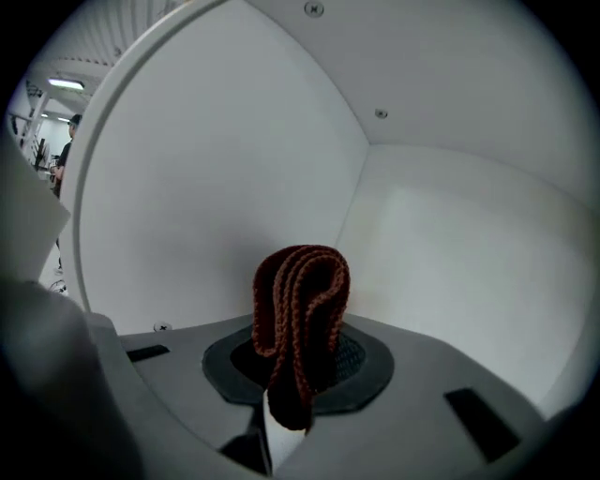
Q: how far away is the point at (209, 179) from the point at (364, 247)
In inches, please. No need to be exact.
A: roughly 7 in
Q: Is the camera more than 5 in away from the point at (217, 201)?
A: Nope
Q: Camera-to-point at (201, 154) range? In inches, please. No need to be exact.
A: About 3 in.
